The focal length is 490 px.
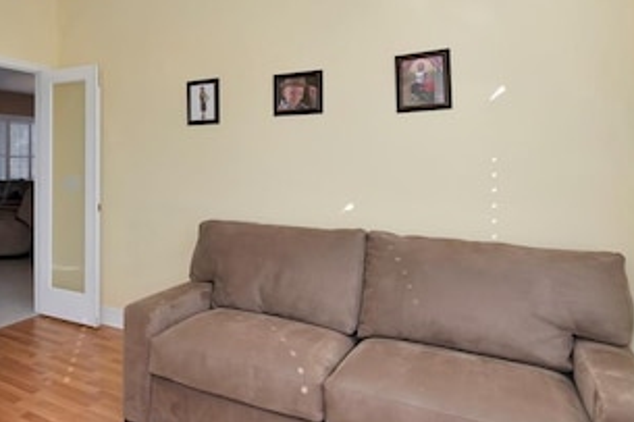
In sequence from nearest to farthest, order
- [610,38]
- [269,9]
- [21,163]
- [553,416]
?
[553,416]
[610,38]
[269,9]
[21,163]

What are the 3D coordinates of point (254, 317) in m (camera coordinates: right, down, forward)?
(-0.35, 0.52, 2.58)

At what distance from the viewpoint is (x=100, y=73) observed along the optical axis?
341cm

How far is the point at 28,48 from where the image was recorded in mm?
3266

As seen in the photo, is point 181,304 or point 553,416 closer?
point 553,416

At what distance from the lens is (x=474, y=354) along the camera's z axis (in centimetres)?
238

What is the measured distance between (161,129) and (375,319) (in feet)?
6.16

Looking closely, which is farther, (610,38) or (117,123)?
(117,123)

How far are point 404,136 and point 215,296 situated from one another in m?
1.33

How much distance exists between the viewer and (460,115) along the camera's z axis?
8.82 ft

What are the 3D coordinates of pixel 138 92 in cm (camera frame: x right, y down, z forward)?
(-132, -87, 334)

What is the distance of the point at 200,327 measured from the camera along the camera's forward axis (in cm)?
235

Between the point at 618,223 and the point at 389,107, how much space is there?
1068 mm

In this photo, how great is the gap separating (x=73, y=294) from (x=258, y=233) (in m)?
1.90

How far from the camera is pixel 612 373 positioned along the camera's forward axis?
204cm

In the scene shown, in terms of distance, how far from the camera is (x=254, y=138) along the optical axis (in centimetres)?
308

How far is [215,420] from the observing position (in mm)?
2203

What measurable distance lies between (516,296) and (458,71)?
42.5 inches

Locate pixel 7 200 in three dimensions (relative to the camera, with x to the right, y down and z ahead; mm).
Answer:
(-4877, -125, 6797)

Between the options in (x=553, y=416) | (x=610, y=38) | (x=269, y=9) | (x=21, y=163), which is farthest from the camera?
(x=21, y=163)

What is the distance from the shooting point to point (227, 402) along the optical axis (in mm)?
2184

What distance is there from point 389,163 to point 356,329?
883mm
